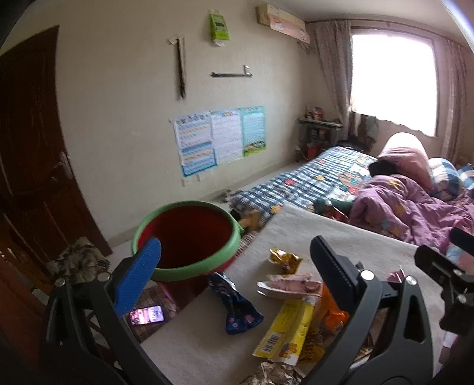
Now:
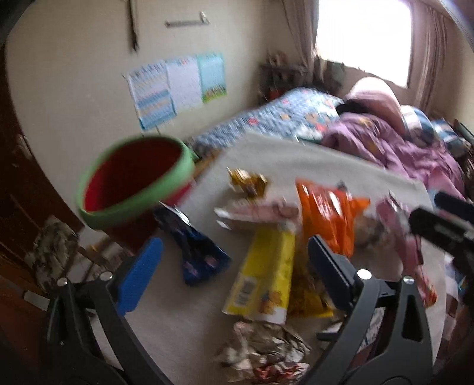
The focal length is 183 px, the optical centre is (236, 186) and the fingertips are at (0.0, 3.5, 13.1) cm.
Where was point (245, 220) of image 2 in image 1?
[278, 291]
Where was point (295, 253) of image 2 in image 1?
[312, 319]
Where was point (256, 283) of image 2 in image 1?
[280, 337]
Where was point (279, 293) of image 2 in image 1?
[295, 345]
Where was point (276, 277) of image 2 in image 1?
[295, 334]
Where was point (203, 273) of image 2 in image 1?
[242, 326]
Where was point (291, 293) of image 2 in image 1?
[304, 346]
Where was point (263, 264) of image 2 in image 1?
[287, 325]
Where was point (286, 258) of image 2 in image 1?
[304, 322]
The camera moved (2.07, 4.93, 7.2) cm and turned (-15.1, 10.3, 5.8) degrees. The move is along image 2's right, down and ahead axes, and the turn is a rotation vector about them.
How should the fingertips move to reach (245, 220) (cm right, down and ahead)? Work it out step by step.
In image 1: (278, 291)
Lens distortion: too large to triangulate
Depth ≈ 22.7 cm
Right of the camera = (x - centre x) · depth / focal length = (245 - 236) · 22.7 / 183 = 1.1 cm
Down from the camera = (y - centre y) · depth / focal length = (220 - 186) · 22.7 / 183 = 4.2 cm
From the fingertips = (right, down, depth) - fingertips = (1.1, 4.2, 22.7) - (0.0, 3.5, 13.1) = (1.1, 0.7, 9.6) cm
Would closing now pinch that exact spot? no
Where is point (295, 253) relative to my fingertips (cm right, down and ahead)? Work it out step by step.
In image 1: (312, 319)
Lens distortion: too large to triangulate
Depth ≈ 19.6 cm
Right of the camera ≈ 6.9 cm
Down from the camera ≈ 7.9 cm
From the fingertips = (right, down, depth) - fingertips = (6.9, 7.9, 19.6) - (0.0, 3.5, 13.1) = (6.9, 4.4, 6.5) cm
Would closing now pinch that exact spot? no
